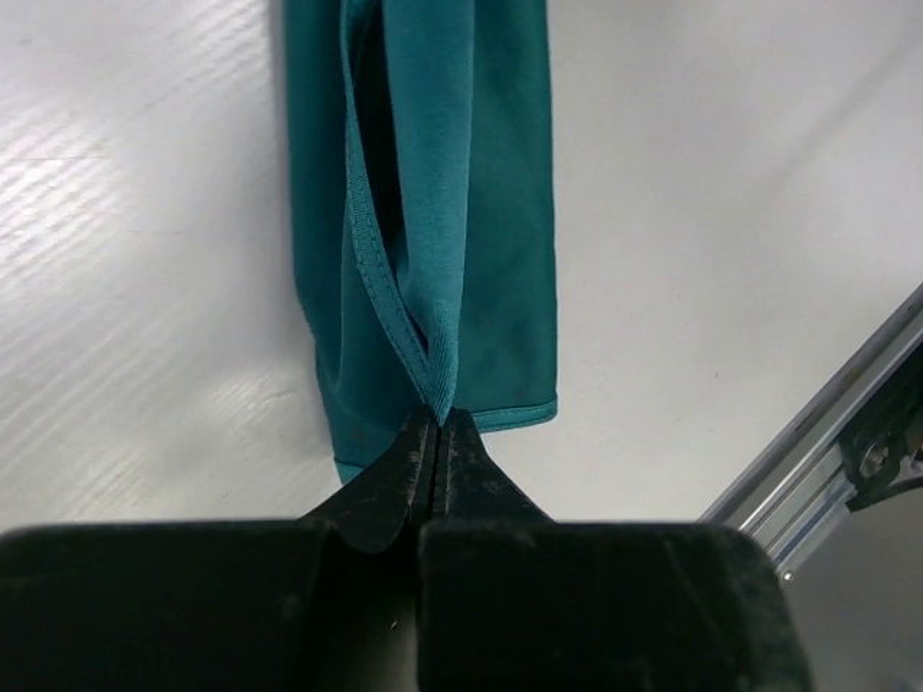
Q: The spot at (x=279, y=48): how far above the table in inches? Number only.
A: 0.0
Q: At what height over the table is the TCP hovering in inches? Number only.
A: 2.3
